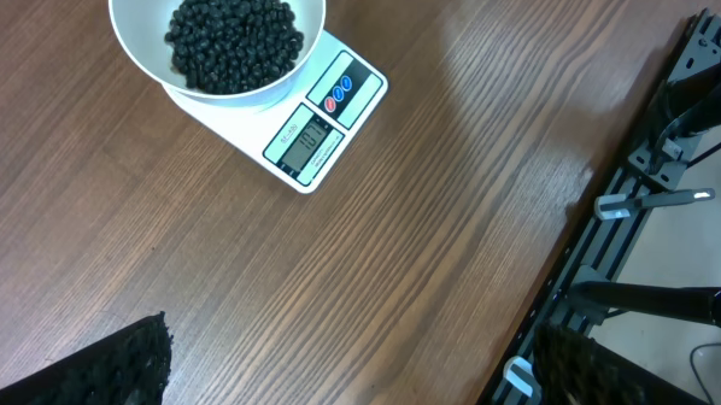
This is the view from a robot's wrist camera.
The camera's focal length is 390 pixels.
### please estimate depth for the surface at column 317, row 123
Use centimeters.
approx. 38.9 cm

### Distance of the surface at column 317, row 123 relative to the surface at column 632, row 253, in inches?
approx. 15.0 in

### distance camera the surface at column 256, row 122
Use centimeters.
approx. 37.6 cm

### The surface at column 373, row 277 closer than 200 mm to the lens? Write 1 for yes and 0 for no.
0

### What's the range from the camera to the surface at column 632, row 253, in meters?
approx. 0.440 m

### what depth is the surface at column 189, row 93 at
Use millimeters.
approx. 291 mm

